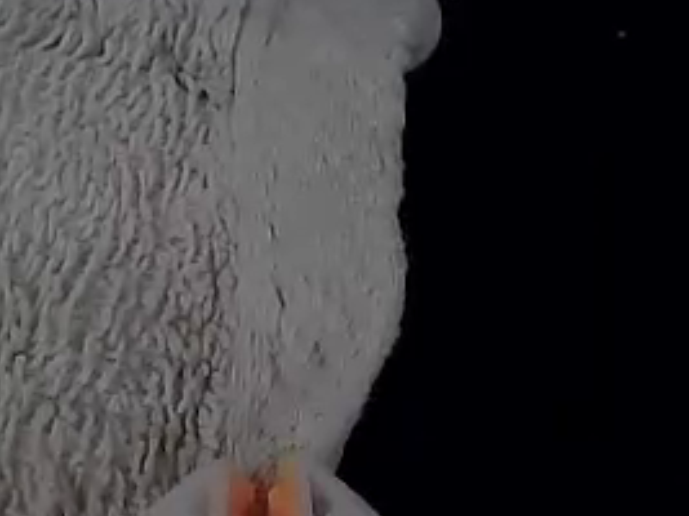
* **depth reading for the point at x=331, y=300:** 12.4 centimeters.
* **the point at x=331, y=339 camera depth:** 12.3 centimeters.
* **the point at x=352, y=114 z-depth:** 12.9 centimeters.
